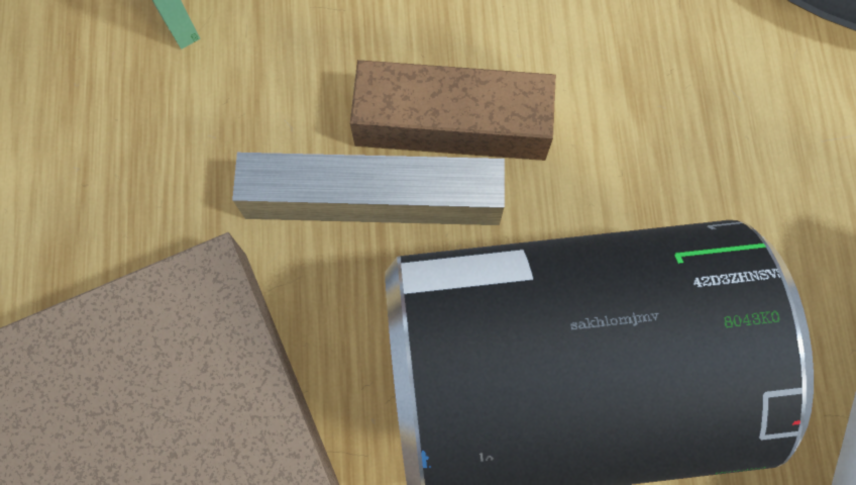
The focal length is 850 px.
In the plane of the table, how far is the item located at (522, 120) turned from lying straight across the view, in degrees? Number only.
5
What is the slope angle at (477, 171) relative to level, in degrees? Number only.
0
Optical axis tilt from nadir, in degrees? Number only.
16
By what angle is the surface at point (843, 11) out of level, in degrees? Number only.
30
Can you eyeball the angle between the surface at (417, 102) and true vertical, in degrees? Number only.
90
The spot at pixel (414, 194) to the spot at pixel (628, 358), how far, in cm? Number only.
10.0
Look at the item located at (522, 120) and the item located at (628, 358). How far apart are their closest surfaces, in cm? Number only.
4.3
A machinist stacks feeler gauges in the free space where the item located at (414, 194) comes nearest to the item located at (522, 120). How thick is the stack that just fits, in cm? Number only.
0.9
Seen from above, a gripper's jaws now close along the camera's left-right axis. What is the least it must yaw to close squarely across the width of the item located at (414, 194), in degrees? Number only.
88
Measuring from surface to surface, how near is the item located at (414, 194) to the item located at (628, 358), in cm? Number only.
2.1
